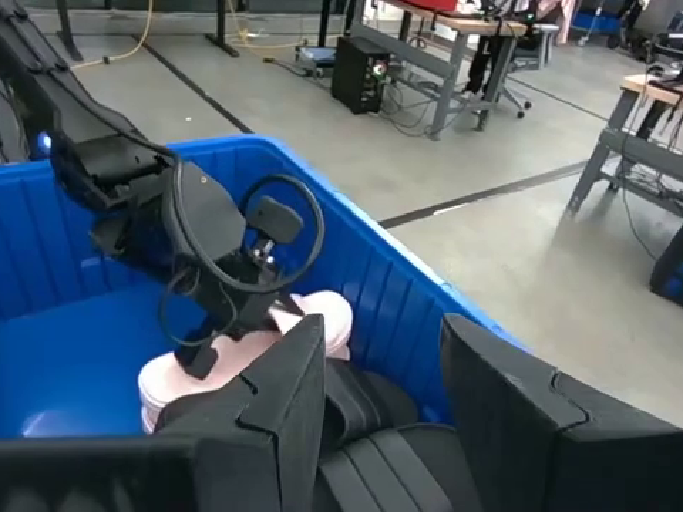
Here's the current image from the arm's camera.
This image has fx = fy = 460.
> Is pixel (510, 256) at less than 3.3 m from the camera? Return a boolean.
true
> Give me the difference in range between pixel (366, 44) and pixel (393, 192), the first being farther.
0.83 m
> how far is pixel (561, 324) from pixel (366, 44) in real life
2.61 m
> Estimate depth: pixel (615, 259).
2.52 m
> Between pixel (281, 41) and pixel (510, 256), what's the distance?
3.69 m
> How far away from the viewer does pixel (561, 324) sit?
2.04 m
